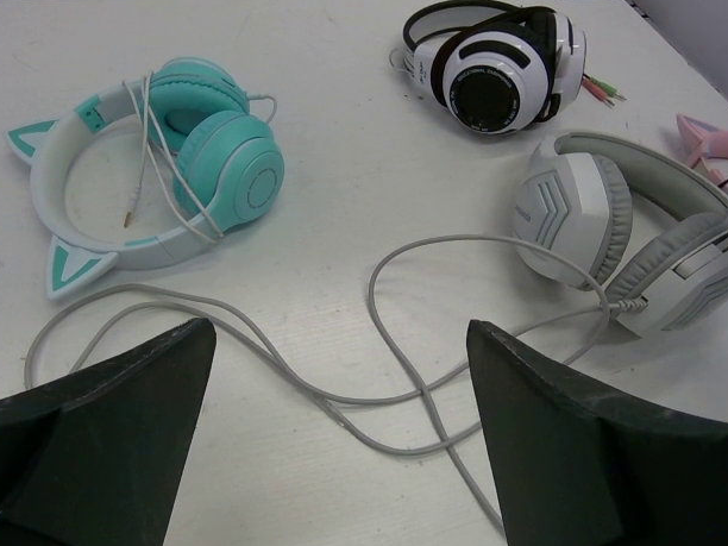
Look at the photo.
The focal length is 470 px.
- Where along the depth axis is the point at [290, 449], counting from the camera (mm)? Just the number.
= 296
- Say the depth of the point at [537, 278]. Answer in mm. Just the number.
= 393
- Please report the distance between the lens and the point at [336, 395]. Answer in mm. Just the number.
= 316
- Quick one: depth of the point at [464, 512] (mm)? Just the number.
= 290
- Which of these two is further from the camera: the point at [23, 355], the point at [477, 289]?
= point at [477, 289]
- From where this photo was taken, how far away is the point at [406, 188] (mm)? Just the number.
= 428
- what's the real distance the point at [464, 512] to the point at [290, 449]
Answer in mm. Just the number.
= 116
